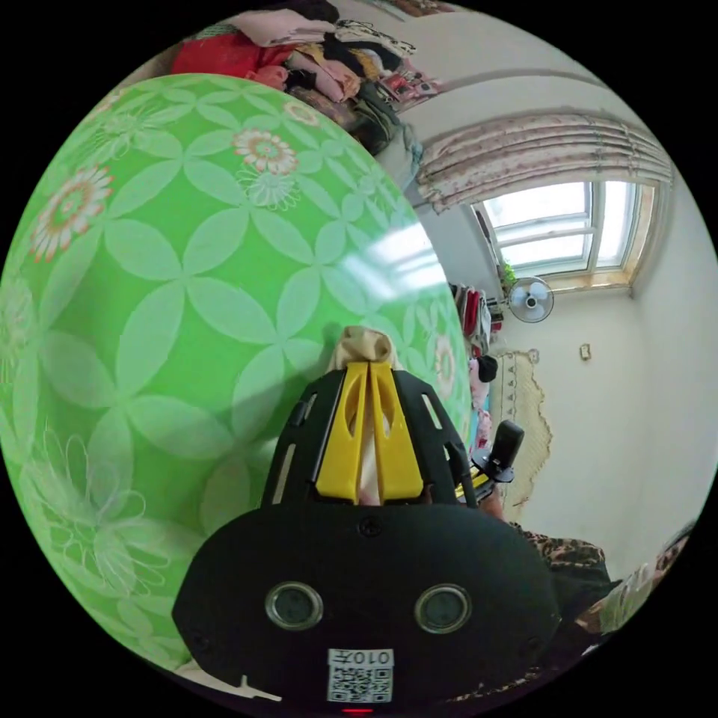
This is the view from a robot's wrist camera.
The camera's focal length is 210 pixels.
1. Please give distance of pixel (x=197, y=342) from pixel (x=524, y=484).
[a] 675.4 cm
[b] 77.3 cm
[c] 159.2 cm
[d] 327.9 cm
d
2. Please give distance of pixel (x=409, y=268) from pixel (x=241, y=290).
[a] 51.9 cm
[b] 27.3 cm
b
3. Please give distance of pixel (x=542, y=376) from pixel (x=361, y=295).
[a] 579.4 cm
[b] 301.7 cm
b
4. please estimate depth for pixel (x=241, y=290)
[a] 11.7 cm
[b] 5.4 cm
a
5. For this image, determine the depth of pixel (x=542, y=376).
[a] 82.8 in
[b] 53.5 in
a
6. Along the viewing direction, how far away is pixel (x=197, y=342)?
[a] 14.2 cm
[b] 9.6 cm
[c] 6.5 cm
b
